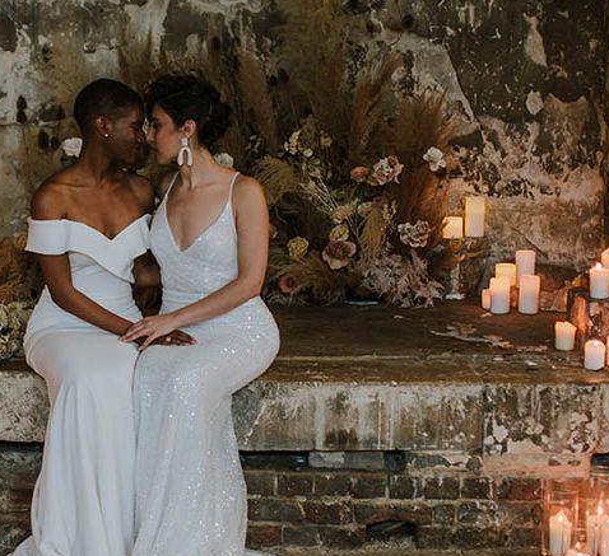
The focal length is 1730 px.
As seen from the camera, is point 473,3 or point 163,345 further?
point 473,3

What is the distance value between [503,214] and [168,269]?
232 centimetres

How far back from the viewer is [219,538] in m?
5.52

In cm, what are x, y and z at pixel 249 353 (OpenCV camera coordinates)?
(-19, 25, 583)

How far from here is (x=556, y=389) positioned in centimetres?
596

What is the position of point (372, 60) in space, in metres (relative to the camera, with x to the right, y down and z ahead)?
(0.30, -0.97, 7.70)

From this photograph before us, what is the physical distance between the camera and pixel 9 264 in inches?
283

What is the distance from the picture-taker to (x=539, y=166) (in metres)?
7.77

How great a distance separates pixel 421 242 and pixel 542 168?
0.80 metres

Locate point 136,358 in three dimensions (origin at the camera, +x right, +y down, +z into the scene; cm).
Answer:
(-55, 26, 571)

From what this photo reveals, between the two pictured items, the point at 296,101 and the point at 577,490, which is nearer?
the point at 577,490

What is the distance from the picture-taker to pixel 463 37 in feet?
25.2

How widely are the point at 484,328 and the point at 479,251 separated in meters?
0.90

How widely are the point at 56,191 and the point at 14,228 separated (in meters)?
1.85

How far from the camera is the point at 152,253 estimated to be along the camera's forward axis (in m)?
6.25

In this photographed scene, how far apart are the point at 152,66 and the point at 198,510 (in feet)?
8.50

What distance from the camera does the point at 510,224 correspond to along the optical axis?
7821 mm

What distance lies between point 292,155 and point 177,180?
4.70ft

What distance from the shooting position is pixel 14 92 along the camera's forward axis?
7690mm

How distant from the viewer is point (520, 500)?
5.97m

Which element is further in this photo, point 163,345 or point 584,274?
point 584,274
